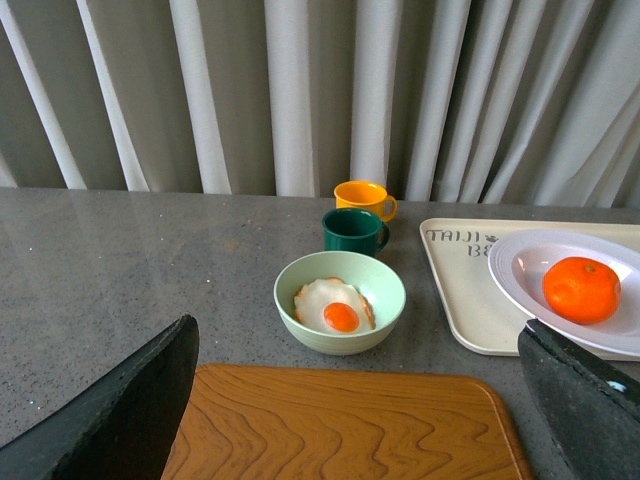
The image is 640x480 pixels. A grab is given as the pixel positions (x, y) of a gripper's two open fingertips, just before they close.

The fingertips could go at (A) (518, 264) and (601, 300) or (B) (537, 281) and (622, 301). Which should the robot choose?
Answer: B

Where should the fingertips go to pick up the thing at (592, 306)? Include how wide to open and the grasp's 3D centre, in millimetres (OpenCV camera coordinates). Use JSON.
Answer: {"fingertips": [[534, 275], [627, 310]], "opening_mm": 90, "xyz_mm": [281, 50, 429]}

